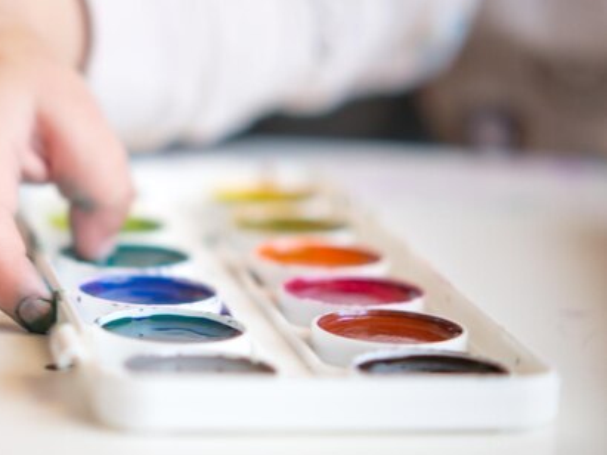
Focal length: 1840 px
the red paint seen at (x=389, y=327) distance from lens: 14 inches
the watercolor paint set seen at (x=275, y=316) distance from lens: 15 inches
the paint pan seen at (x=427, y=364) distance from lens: 13 inches
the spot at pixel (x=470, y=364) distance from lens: 13 inches
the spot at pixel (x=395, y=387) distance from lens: 13 inches
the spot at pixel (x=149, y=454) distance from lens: 12 inches
